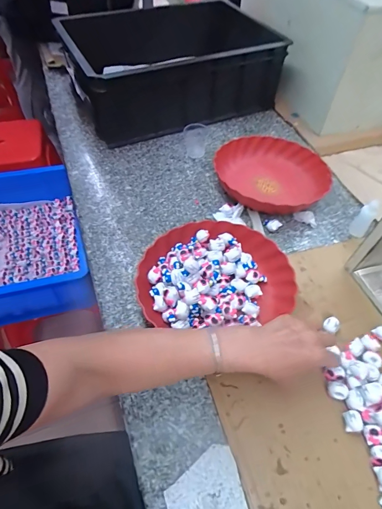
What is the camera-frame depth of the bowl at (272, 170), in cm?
71.5
